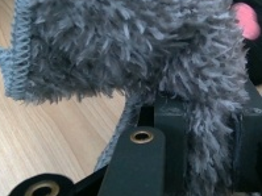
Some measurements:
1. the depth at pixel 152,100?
around 9.2 centimeters
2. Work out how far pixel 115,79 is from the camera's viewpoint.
around 9.1 centimeters
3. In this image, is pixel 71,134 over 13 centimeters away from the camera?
yes
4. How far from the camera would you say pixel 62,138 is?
around 21.9 centimeters
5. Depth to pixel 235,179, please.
around 8.0 centimeters
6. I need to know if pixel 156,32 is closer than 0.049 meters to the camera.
no
